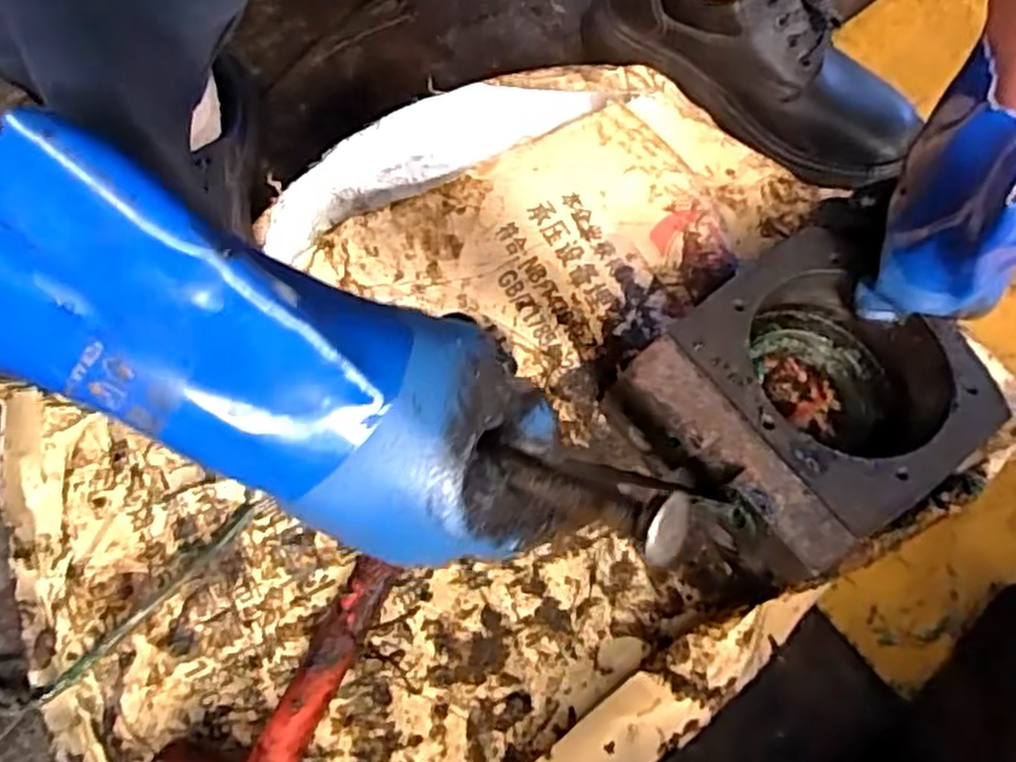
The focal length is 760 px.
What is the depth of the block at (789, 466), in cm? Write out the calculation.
Edges: (737, 559), (979, 360)
Actual size ≈ 19.1 cm
Size in the image = √((979 - 737)² + (559 - 360)²) = 313 px
Distance from the camera = focal length · actual size / size in the image = 760 · 19.1 / 313 = 46.4 cm
